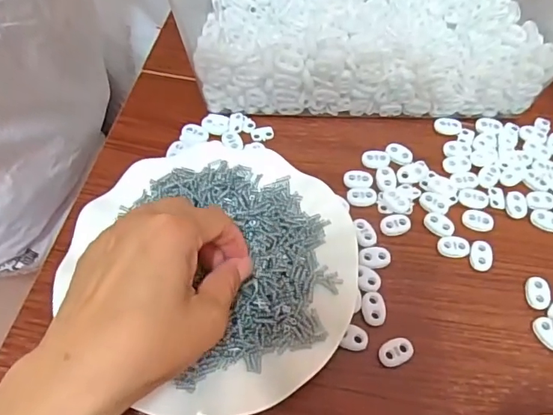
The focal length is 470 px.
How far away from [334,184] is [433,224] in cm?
7.9

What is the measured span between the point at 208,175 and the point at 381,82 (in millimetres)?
152

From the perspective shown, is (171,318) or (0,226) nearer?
(171,318)

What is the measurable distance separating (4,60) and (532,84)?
1.682 feet

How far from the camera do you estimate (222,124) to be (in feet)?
1.285

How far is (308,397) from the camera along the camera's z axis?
0.285 metres

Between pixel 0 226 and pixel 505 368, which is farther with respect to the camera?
pixel 0 226

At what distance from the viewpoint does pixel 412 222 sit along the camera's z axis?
0.346 metres

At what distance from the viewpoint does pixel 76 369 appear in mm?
204

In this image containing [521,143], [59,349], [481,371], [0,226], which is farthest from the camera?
[0,226]

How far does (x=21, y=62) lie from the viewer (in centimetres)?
52.9

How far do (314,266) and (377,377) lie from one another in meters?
0.080

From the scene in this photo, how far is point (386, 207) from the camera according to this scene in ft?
1.164

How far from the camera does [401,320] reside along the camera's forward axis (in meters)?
0.310

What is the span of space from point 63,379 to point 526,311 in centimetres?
28.2

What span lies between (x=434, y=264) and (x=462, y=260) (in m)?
0.021

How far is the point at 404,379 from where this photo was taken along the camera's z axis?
29.2 centimetres

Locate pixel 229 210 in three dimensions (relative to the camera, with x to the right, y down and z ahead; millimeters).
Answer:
(-32, 2, 328)

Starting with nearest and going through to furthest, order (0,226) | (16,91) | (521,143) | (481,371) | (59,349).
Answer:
(59,349)
(481,371)
(521,143)
(16,91)
(0,226)

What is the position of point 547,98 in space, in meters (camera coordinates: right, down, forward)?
(0.243, -0.098, 0.412)

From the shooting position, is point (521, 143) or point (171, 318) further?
point (521, 143)

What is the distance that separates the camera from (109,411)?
0.206 meters

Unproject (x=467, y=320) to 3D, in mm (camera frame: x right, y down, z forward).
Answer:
(129, 77, 314)
